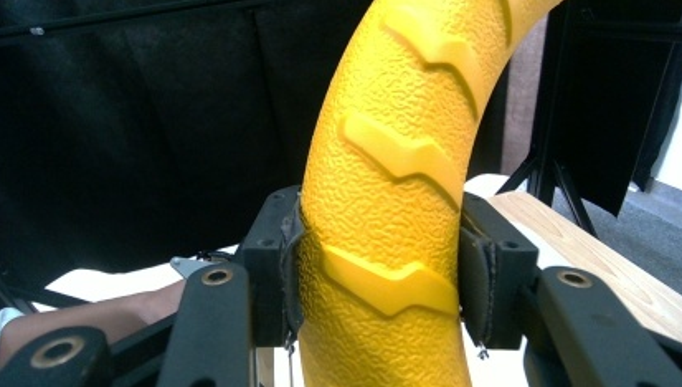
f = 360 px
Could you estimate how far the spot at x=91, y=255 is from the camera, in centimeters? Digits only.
133.6
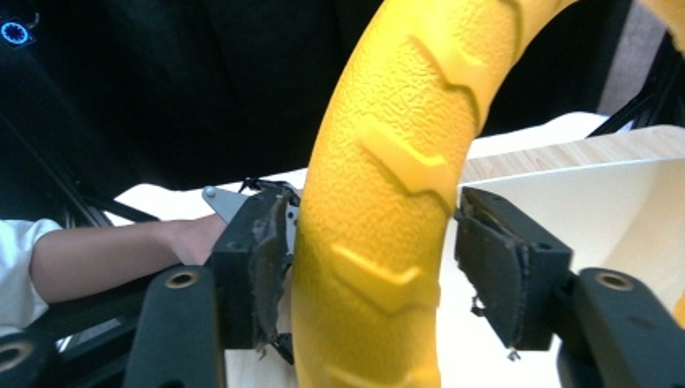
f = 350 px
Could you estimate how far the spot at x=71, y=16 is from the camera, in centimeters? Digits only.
98.5
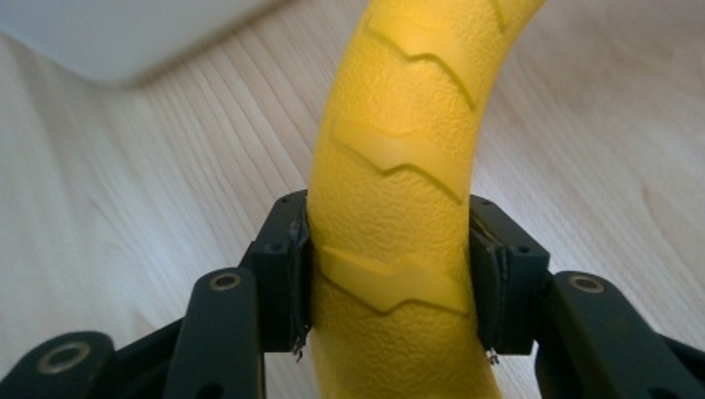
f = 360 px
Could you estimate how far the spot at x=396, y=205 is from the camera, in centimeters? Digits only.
6.7
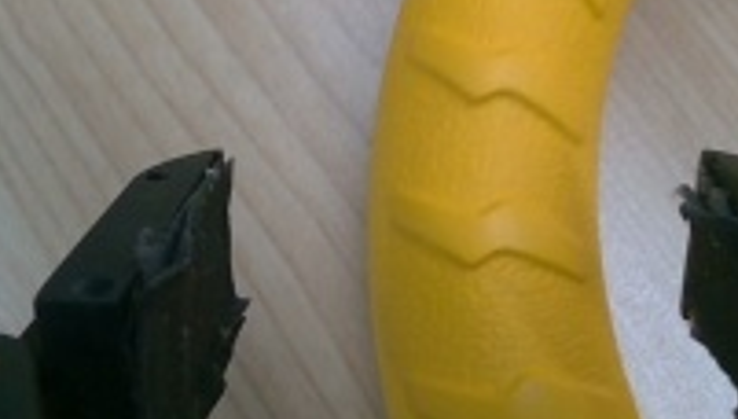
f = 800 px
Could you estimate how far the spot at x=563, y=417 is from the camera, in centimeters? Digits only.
11.8
